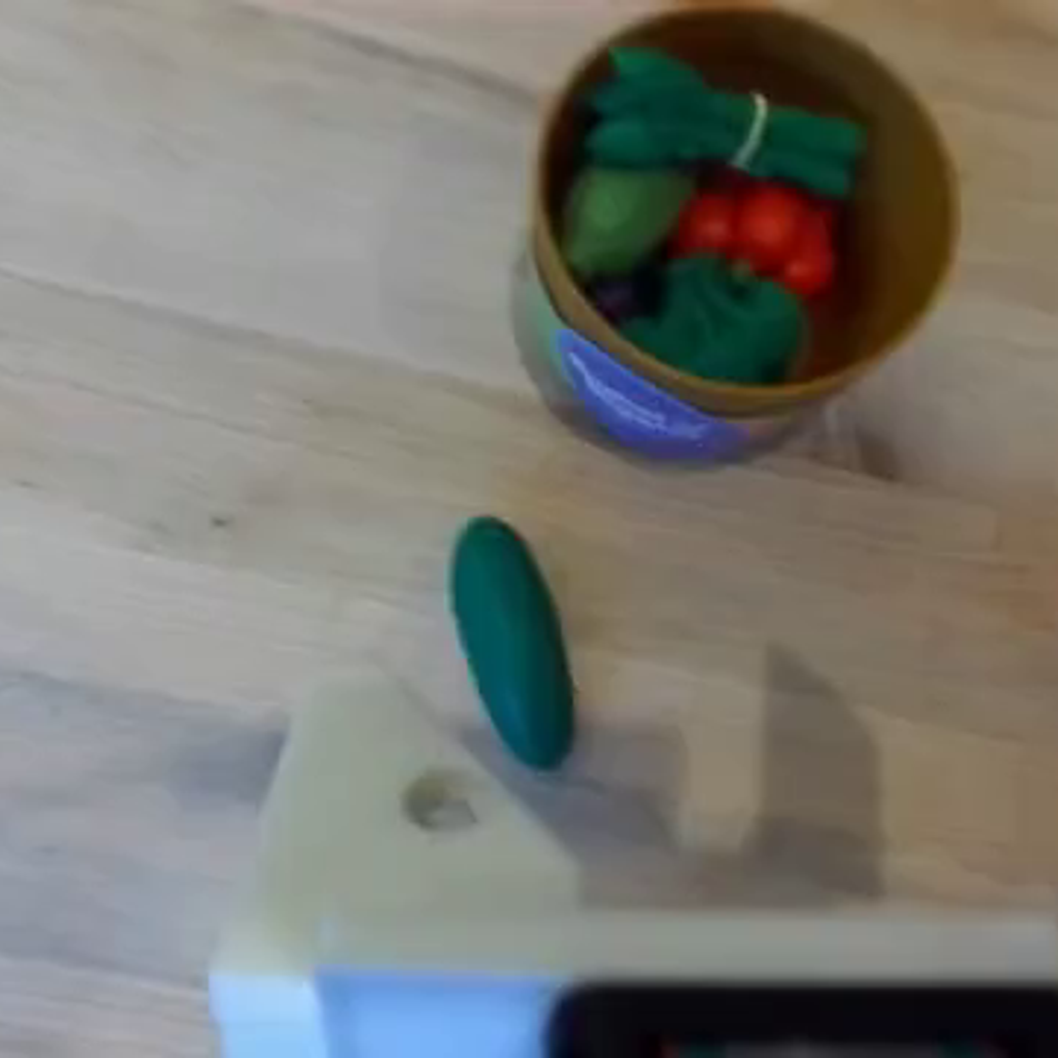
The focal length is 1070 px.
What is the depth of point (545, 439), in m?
0.408
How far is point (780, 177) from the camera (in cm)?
36.6
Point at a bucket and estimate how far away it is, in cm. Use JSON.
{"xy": [665, 412], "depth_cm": 34.6}
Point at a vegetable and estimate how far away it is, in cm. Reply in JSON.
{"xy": [627, 201], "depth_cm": 34.3}
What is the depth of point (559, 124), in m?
0.336
